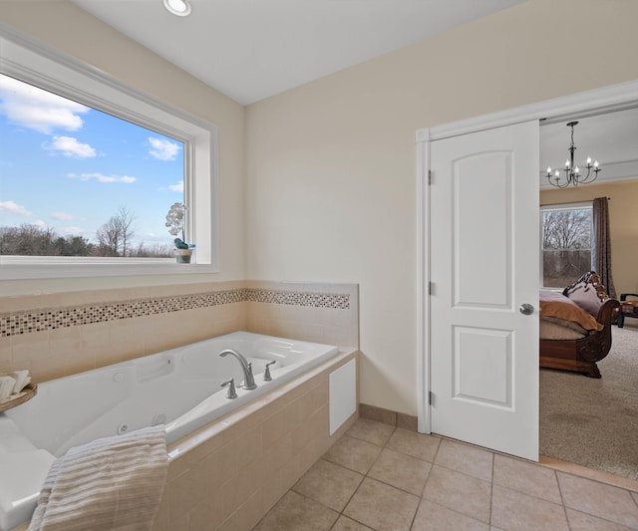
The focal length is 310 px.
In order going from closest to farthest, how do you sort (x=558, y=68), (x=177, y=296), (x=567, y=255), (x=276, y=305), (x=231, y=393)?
1. (x=231, y=393)
2. (x=558, y=68)
3. (x=177, y=296)
4. (x=276, y=305)
5. (x=567, y=255)

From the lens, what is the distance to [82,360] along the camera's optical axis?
1.76 meters

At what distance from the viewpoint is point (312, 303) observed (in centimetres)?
252

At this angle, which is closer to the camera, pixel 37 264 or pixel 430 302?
pixel 37 264

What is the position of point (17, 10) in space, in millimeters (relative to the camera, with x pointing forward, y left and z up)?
(1510, 1488, 1259)

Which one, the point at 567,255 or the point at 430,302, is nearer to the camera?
the point at 430,302

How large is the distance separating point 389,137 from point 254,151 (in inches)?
50.7

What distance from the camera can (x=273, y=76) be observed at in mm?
2438

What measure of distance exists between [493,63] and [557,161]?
388cm

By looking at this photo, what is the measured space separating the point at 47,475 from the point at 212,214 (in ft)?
6.61

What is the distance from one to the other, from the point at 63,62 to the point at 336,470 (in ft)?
8.94

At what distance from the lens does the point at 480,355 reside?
1.92 meters

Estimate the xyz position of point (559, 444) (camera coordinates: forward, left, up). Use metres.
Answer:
(1.93, -1.52, -1.13)

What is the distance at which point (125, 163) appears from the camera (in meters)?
2.22

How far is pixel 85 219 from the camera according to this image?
2002 millimetres

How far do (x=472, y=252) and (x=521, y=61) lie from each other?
3.71ft

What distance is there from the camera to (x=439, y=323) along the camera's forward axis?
6.67 feet

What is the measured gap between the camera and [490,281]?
6.18 ft

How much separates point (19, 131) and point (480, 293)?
2870 millimetres

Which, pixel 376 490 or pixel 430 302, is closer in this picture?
pixel 376 490

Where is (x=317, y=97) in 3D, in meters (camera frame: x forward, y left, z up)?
(2.47, 0.01, 1.36)

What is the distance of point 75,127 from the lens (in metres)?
1.94

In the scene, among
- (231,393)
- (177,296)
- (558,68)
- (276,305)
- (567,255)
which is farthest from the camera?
(567,255)
